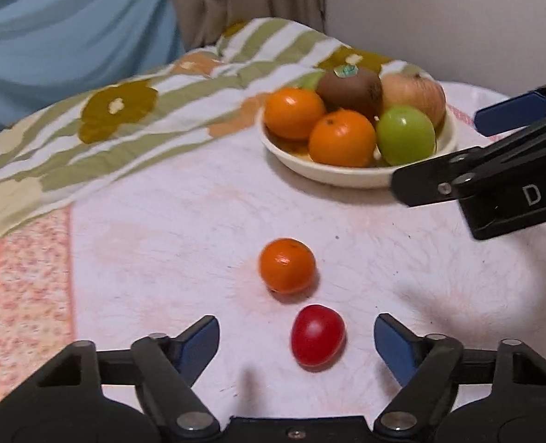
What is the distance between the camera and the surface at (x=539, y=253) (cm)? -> 21.5 cm
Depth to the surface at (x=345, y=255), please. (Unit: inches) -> 9.6 in
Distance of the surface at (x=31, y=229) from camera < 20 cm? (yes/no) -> No
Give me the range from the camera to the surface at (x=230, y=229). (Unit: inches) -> 11.0 in
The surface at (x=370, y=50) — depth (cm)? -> 124.6 cm
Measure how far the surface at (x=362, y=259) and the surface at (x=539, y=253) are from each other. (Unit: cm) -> 15.0 cm
